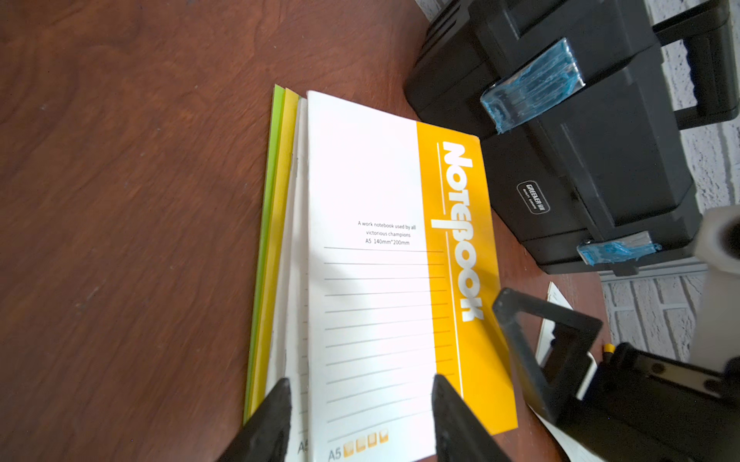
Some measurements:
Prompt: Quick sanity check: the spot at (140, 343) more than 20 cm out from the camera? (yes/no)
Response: no

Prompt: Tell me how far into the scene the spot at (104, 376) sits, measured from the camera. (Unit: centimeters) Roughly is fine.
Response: 11 cm

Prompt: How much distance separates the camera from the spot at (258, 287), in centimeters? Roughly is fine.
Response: 15 cm

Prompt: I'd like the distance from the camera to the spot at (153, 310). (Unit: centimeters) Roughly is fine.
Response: 12 cm

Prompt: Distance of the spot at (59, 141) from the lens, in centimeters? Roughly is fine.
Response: 12 cm

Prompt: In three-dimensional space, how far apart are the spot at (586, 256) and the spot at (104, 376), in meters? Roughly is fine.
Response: 0.49 m

